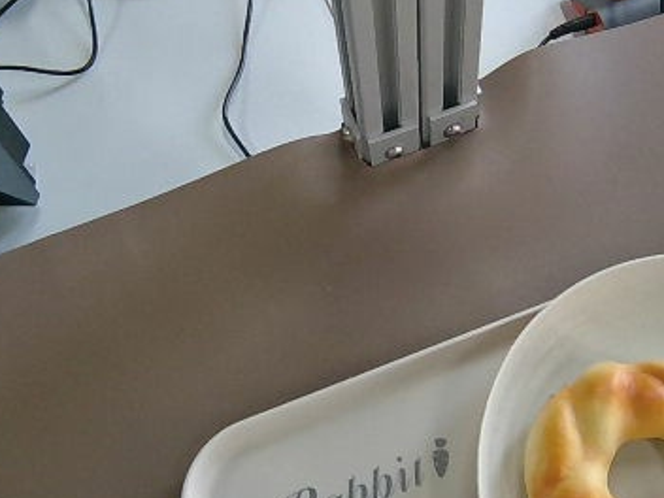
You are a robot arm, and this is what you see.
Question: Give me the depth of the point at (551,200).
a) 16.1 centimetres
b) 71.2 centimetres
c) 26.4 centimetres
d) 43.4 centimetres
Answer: d

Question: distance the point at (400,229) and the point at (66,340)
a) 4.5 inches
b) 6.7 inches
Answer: b

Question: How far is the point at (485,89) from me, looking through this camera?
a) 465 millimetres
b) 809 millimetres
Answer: a

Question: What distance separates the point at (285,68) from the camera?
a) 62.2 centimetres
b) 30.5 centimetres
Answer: a

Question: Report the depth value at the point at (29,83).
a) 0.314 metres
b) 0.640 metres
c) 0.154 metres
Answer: b

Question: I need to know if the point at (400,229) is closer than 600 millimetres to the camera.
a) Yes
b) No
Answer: a

